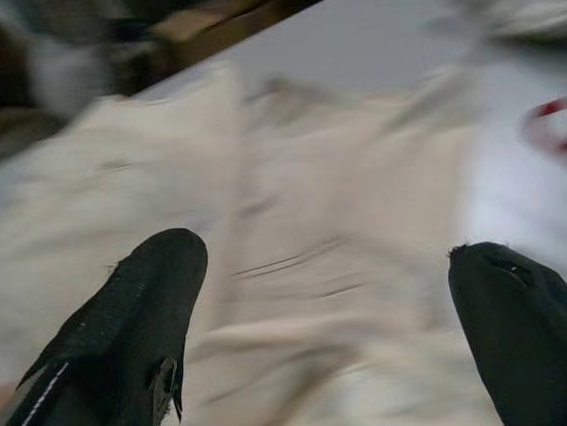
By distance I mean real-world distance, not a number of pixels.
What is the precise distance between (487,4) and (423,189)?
0.249 meters

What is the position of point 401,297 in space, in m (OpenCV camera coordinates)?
(0.070, 0.051, 0.237)

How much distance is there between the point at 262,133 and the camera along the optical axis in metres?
0.401

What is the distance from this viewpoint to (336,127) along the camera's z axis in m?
0.371

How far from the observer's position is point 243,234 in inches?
11.88

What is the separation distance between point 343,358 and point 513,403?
0.435 feet

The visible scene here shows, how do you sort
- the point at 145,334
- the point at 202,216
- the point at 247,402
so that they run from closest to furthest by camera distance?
the point at 145,334, the point at 247,402, the point at 202,216

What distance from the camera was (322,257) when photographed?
0.268 metres

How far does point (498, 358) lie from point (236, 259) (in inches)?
8.54

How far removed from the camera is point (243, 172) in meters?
0.367

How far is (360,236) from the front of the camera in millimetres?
279

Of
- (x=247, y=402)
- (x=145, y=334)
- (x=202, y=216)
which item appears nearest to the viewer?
(x=145, y=334)

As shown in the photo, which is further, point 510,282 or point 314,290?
point 314,290

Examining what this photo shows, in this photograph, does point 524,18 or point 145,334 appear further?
point 524,18

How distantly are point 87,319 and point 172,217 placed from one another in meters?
0.249

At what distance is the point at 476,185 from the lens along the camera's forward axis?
0.991ft

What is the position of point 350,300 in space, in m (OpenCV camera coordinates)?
(0.040, 0.052, 0.237)

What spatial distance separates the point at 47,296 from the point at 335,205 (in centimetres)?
20.1

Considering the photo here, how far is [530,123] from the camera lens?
0.335 meters

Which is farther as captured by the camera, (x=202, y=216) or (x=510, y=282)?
(x=202, y=216)

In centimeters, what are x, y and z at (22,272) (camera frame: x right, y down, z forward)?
(-16.0, 3.7, 24.7)

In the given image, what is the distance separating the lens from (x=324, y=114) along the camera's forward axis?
1.266 ft
